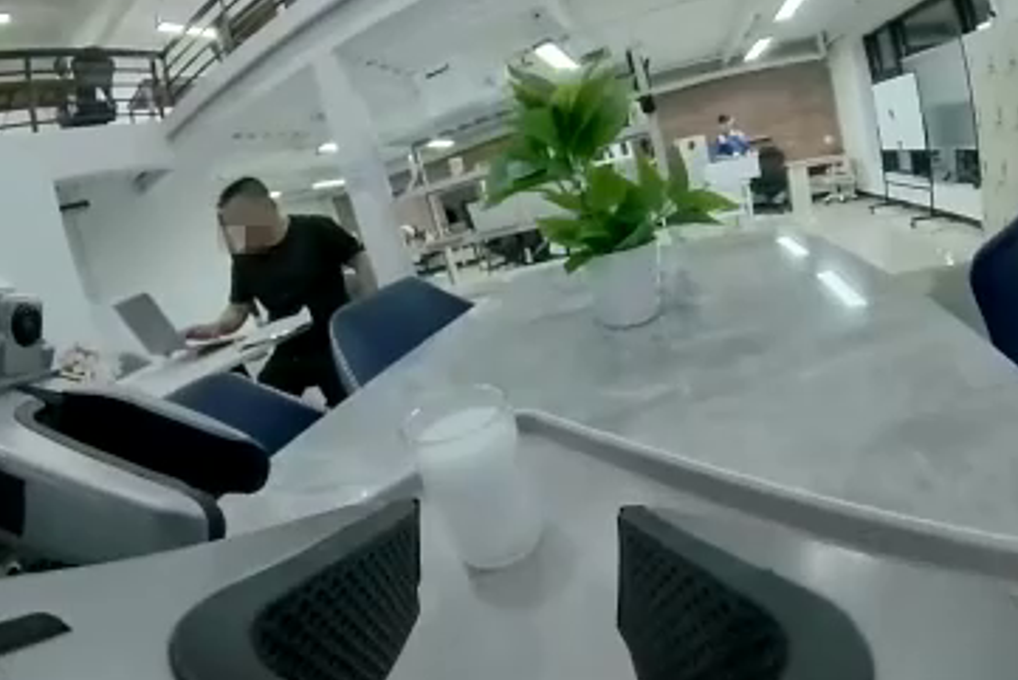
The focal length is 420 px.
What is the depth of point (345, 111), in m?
2.809
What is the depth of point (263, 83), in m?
2.934
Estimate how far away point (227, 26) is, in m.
3.090
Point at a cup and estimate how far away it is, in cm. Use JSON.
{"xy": [472, 478], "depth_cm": 18.2}
